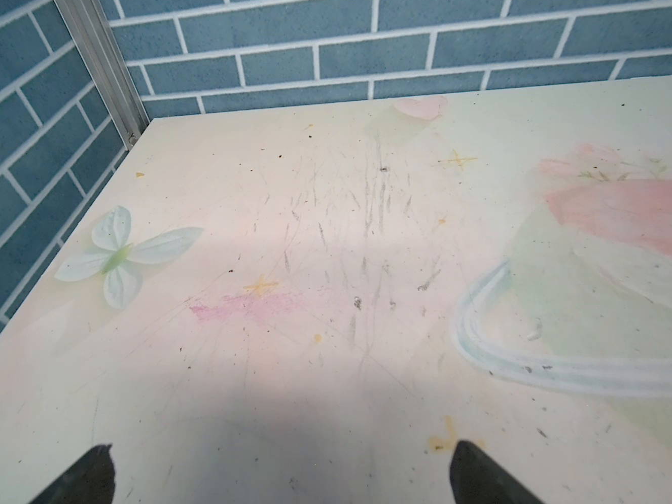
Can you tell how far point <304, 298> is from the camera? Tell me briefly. Somewhere near 0.222 m.
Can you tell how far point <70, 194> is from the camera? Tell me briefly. Somewhere near 0.342 m.
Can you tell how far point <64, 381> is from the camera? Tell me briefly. Somewhere near 0.188 m.
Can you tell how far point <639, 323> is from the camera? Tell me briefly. Somewhere near 0.209 m.
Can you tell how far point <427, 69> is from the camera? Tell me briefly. Somewhere near 0.389 m.
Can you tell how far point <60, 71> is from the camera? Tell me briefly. Somewhere near 0.321 m.
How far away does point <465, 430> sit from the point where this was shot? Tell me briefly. Depth: 0.172 m.
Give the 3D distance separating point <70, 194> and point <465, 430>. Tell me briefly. About 0.422 m, straight-line.
